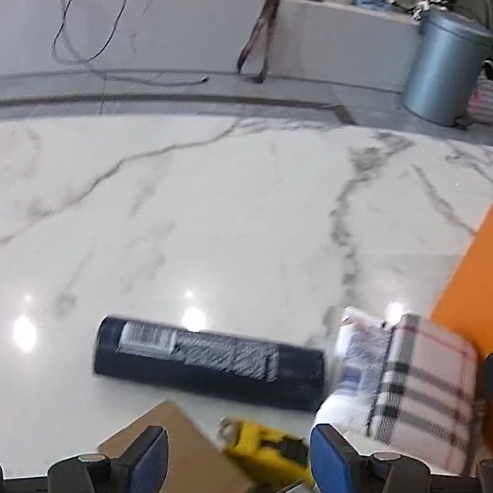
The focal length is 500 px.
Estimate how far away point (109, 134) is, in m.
0.475
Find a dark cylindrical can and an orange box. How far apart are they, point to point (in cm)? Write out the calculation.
Dark cylindrical can: pixel (210, 363), depth ≈ 27.7 cm
Orange box: pixel (491, 300), depth ≈ 29.1 cm
Difference across the image ≈ 18.1 cm
Depth difference = 29.1 - 27.7 = 1.4 cm
Straight-line distance = sqrt(difference across the image^2 + depth difference^2) = sqrt(18.1^2 + 1.4^2) = 18.2 cm
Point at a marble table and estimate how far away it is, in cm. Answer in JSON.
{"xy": [77, 233], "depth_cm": 37.2}
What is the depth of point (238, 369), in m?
0.278
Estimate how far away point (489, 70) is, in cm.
161.8
